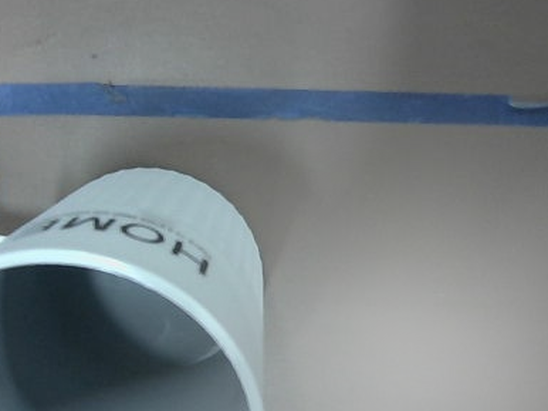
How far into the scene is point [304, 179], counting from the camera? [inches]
8.7 in.

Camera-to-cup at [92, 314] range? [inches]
9.1 in.

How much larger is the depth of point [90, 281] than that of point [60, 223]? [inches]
3.1 in.

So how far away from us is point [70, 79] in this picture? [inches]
8.4 in.

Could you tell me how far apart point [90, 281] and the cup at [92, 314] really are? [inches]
0.5 in.

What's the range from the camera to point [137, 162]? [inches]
8.6 in.

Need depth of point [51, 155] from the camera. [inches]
8.6 in.

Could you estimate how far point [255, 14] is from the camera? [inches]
8.1 in.

